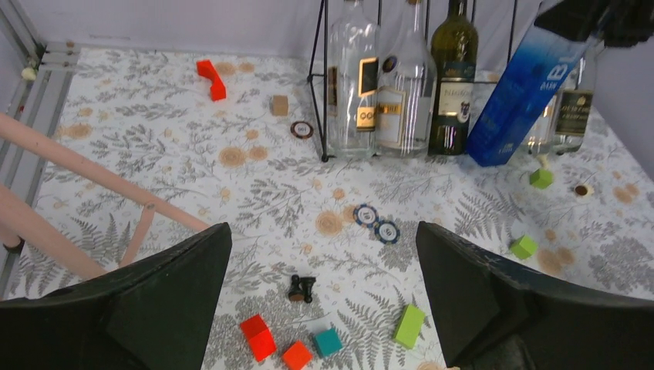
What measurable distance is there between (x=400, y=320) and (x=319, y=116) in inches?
14.23

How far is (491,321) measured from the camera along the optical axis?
0.279 ft

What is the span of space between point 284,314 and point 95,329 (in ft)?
1.227

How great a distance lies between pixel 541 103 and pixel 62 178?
67.4 cm

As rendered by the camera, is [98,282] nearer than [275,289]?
Yes

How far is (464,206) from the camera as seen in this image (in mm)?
560

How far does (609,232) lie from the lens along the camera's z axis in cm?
59.7

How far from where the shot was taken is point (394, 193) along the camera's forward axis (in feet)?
1.781

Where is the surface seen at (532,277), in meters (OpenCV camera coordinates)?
(0.052, 0.023, 0.084)

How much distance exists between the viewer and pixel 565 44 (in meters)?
0.405

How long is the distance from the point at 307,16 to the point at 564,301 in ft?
2.175

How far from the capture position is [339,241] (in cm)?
47.8

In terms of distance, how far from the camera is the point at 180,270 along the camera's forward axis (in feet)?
0.317

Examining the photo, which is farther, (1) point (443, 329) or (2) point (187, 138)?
(2) point (187, 138)

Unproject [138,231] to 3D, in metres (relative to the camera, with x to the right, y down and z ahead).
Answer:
(-0.180, 0.041, 0.311)

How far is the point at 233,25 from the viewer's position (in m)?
0.612

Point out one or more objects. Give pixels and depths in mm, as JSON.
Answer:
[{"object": "blue square bottle", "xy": [515, 96], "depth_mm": 483}, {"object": "dark green wine bottle", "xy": [453, 85], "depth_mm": 517}]

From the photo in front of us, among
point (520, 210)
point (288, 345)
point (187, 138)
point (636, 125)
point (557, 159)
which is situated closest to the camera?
point (288, 345)
